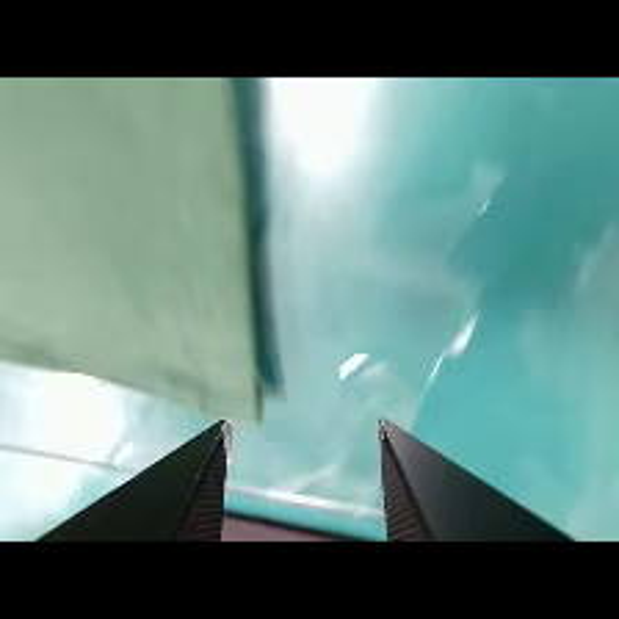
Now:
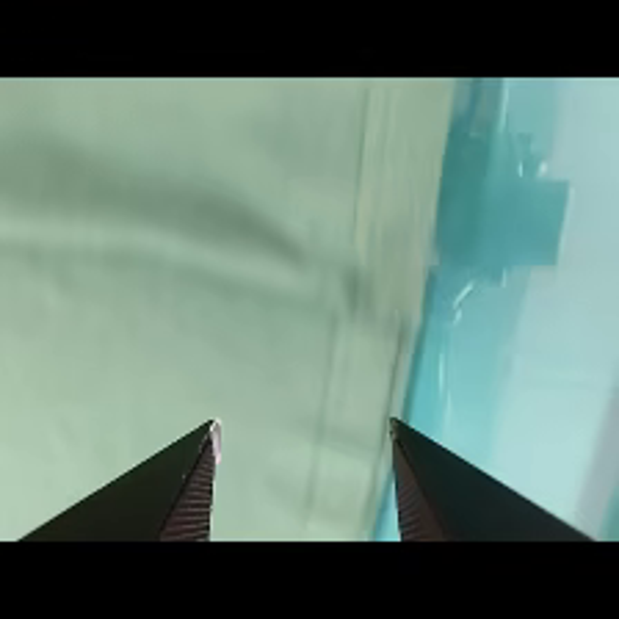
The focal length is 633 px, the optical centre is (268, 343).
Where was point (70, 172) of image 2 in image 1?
out of view
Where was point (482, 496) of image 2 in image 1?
on the gripper
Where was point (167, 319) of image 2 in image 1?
out of view
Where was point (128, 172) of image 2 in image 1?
out of view
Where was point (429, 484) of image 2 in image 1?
on the gripper
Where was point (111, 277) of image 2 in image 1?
out of view
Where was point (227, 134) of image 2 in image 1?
out of view
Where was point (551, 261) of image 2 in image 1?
out of view
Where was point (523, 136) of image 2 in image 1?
out of view
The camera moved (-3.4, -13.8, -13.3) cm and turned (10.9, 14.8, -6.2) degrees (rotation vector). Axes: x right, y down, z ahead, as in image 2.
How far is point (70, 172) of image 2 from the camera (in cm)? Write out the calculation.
Match in image 1: out of view, so can't triangulate
Estimated depth ≈ 21.8 cm
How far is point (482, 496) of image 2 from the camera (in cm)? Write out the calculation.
Match in image 1: it moves with the camera, so can't triangulate
Estimated depth ≈ 12.0 cm
